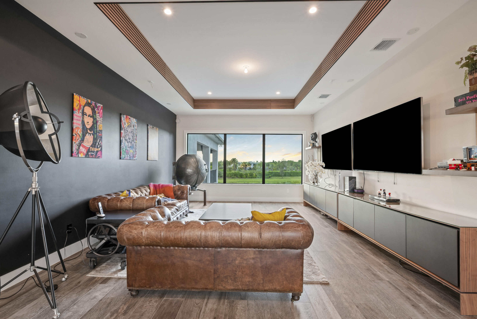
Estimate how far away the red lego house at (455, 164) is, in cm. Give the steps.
Opposite edges: (448, 165), (462, 165)
Real size ≈ 14.8 cm
Apparent size = 462 - 448 = 14 px
Focal length ≈ 210 px
Distance from the camera = focal length · real size / apparent size = 210 · 14.8 / 14 = 222.0 cm
